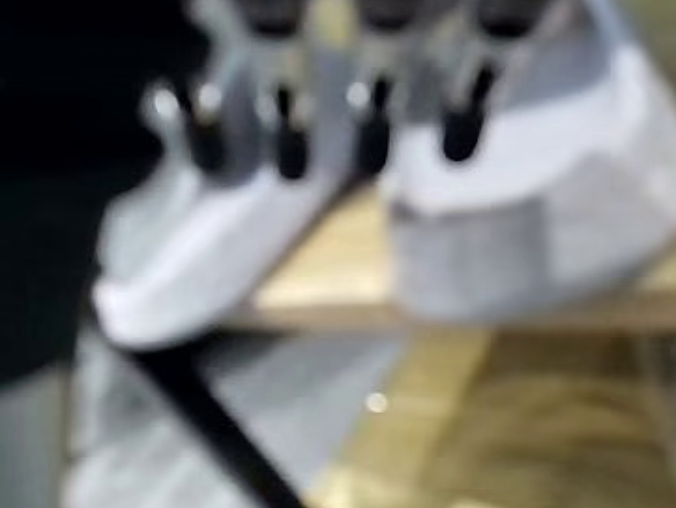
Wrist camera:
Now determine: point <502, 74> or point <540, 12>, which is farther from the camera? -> point <502, 74>
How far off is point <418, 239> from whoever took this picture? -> approx. 179mm
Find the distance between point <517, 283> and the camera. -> approx. 162mm
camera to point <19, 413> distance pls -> approx. 82mm
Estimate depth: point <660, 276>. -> approx. 150mm
